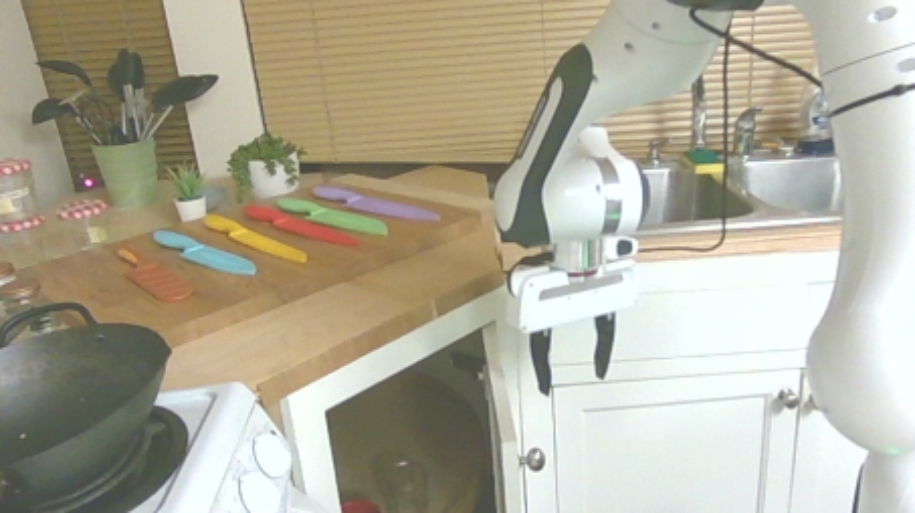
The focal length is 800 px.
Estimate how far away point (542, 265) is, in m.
1.02
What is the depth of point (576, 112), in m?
0.77
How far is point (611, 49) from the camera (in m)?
0.74
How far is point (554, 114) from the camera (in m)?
0.79
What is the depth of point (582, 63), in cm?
75.3
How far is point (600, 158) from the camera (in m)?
0.92
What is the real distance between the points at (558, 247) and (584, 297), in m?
0.09
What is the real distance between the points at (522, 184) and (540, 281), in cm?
18.5
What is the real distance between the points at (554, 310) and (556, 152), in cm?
27.5
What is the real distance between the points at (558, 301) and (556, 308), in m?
0.008
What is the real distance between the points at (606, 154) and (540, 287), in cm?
19.1
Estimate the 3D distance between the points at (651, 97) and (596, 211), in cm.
16.6
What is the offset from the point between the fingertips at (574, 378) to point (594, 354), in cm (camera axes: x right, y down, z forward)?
3.0, -3.2, 1.7
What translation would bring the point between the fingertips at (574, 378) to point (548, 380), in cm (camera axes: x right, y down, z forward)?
-3.9, -0.2, -3.5
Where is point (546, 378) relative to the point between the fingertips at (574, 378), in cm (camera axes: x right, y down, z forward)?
-4.1, -0.4, -3.2
